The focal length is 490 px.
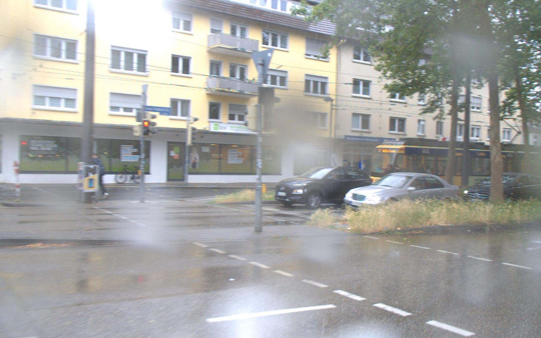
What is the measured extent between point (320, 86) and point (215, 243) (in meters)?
31.3

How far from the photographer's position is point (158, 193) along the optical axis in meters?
23.6

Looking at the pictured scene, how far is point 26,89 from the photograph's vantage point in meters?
27.8

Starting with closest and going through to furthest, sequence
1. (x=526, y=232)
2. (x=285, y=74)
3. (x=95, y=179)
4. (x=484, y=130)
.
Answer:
(x=526, y=232) < (x=95, y=179) < (x=285, y=74) < (x=484, y=130)

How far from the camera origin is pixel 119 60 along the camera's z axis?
102 ft

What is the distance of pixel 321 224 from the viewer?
42.8 feet

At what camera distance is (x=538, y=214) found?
1506cm

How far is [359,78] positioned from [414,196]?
2687 centimetres

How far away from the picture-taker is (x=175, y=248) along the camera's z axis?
922 centimetres

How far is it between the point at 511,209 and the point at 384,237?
5103 mm

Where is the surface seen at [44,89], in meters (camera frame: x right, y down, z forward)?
(-12.99, -4.34, 28.47)

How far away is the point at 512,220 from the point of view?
14.2 meters

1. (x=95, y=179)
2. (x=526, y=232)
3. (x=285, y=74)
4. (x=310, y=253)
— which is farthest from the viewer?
(x=285, y=74)

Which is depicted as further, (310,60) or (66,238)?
(310,60)

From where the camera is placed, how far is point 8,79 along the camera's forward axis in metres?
27.4

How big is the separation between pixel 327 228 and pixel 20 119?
22.3m

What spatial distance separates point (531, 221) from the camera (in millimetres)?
14543

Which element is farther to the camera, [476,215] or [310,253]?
[476,215]

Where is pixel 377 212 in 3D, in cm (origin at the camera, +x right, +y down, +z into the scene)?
(271, 106, 1244)

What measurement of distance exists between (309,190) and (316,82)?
86.8 feet

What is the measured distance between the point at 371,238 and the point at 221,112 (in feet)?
78.4

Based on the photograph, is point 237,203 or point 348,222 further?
point 237,203

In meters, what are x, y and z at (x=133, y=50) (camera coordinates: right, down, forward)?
(-8.65, -7.12, 31.15)
